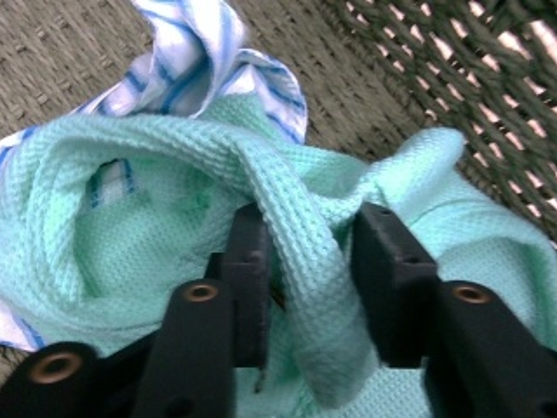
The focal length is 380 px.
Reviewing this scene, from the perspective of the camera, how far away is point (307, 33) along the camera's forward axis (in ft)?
0.56

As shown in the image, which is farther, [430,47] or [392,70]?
[392,70]

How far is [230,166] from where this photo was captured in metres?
0.10

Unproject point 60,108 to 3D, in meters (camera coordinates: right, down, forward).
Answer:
(-0.091, -0.042, 0.157)

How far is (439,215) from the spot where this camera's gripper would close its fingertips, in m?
0.05

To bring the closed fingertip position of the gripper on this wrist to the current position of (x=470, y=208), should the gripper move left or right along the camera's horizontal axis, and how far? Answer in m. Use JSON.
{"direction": "right", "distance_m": 0.058}

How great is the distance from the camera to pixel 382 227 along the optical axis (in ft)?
0.29

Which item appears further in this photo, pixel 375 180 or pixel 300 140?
pixel 300 140

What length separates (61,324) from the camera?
109 millimetres

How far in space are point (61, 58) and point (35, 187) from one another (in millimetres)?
86

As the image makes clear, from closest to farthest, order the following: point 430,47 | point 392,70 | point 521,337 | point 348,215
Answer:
1. point 521,337
2. point 348,215
3. point 430,47
4. point 392,70

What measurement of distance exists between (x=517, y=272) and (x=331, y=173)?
0.273 feet

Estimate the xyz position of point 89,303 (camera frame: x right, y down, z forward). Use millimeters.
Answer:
(-58, 29, 115)

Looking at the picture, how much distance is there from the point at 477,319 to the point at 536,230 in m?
0.10

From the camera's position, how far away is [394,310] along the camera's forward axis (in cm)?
7.4

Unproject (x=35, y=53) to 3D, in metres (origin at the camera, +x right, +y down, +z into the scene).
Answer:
(-0.104, -0.067, 0.160)

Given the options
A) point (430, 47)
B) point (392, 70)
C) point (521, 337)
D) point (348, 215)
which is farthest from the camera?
point (392, 70)

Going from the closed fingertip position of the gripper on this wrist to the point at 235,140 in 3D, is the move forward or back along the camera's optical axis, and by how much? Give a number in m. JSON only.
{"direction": "back", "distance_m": 0.017}

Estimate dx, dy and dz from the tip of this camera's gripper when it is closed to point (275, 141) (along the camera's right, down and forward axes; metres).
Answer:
(-0.011, -0.031, 0.017)

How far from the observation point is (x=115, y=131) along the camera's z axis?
0.10 meters

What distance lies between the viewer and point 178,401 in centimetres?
4.8

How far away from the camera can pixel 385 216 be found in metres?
0.09

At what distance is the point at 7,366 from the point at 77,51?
0.420 feet

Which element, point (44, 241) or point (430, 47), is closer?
point (44, 241)

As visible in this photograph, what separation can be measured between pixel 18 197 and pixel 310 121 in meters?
0.11

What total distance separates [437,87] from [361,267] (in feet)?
0.30

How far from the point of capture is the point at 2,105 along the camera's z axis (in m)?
0.15
